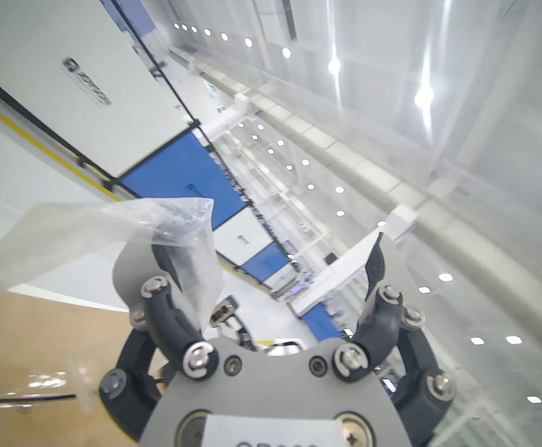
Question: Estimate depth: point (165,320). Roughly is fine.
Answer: Seen from the camera, point (165,320) lies at a depth of 7 cm.

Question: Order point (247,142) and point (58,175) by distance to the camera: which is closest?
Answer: Weighing point (247,142) against point (58,175) for camera distance, the nearer is point (58,175).

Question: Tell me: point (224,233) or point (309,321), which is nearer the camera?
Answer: Of point (224,233) and point (309,321), the one in front from the camera's view is point (224,233).

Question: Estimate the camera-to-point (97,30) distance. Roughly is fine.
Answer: The estimated depth of point (97,30) from the camera is 129 cm.

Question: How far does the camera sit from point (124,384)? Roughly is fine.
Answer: Point (124,384) sits 6 cm from the camera.

